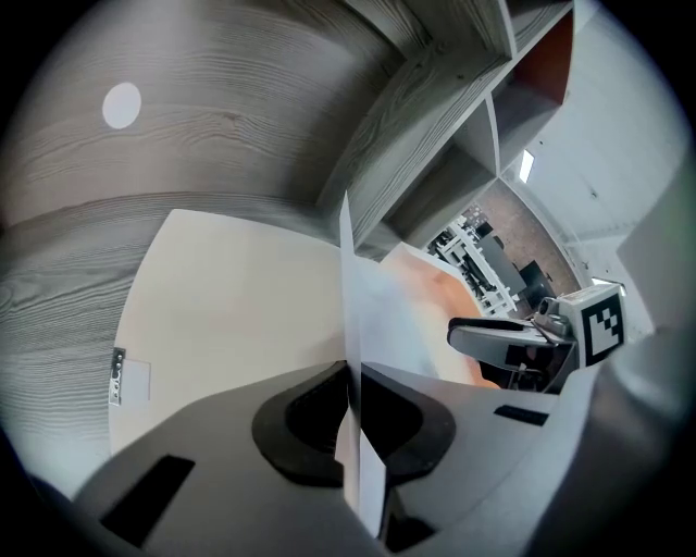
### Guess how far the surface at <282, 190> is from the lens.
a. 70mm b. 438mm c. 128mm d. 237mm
d

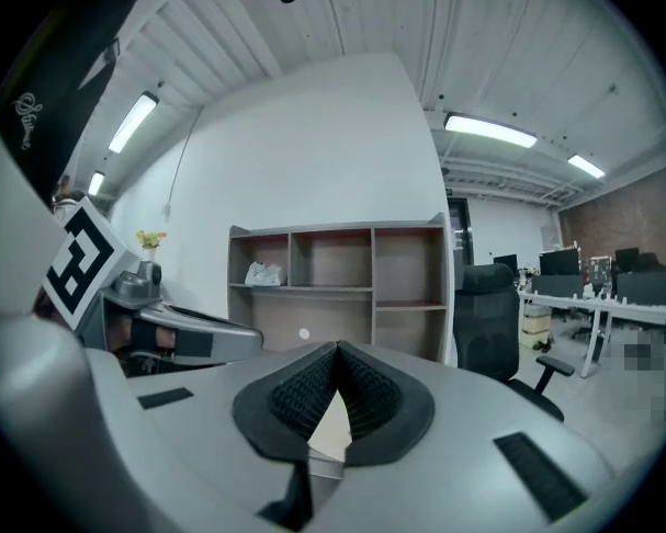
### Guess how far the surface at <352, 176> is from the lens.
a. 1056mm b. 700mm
b

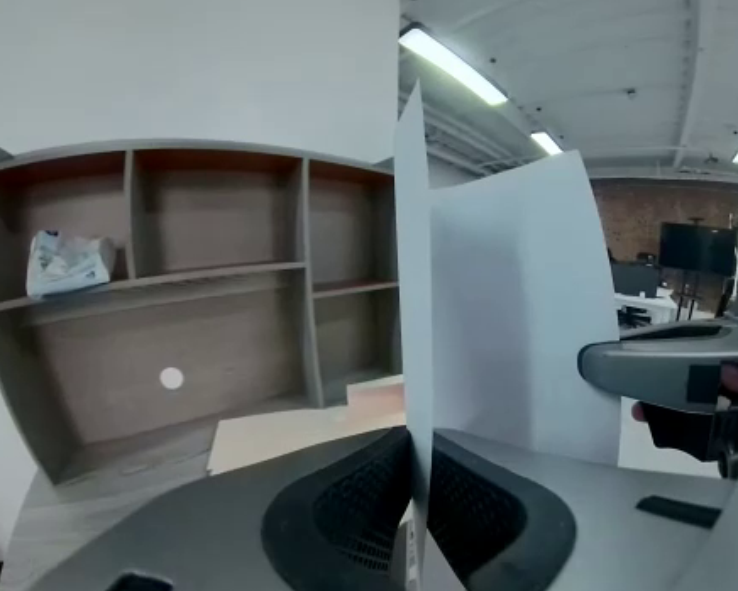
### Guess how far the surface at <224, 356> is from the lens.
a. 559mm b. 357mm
a

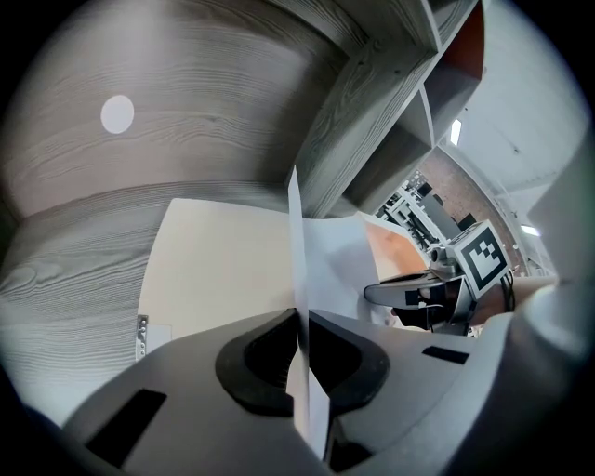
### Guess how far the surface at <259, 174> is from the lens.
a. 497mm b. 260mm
b

